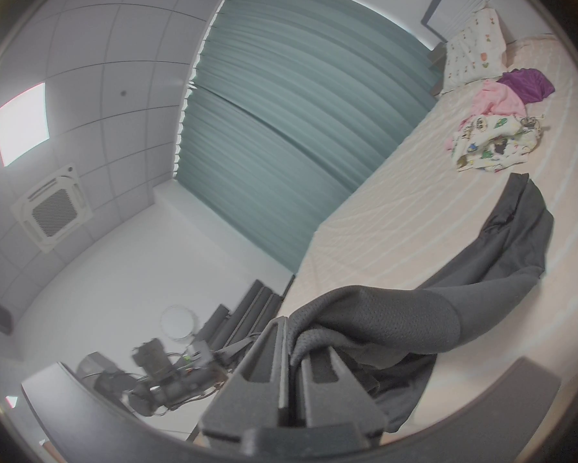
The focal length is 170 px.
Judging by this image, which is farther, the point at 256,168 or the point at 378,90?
the point at 256,168

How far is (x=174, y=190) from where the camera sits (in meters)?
2.597

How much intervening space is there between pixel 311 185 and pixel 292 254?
1.187 meters

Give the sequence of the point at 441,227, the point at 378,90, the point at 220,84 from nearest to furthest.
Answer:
the point at 441,227 → the point at 378,90 → the point at 220,84

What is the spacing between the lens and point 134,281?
1827 millimetres

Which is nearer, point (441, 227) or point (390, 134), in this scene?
point (441, 227)

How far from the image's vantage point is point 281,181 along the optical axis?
2.001m

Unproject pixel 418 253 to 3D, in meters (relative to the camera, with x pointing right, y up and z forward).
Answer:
(0.334, -0.055, 0.365)

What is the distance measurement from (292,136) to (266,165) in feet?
1.590

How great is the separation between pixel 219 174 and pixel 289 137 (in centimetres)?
121.5

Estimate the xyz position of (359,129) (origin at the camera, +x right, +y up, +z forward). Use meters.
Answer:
(0.669, 0.967, 1.376)

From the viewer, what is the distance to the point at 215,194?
2.540m

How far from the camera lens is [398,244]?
464 mm

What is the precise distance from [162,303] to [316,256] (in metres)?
2.275

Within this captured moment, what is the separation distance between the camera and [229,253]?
8.285ft

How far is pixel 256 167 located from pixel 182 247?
1782 millimetres

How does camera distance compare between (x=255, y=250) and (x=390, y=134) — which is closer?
(x=390, y=134)

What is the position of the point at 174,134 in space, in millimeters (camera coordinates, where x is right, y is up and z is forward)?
(-1801, 1523, 2084)

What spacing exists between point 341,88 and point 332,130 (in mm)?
417

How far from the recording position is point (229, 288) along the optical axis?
8.171 ft

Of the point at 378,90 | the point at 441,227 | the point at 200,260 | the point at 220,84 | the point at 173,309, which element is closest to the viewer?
the point at 441,227

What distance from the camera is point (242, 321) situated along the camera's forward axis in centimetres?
207.5

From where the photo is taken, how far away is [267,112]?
1577 millimetres
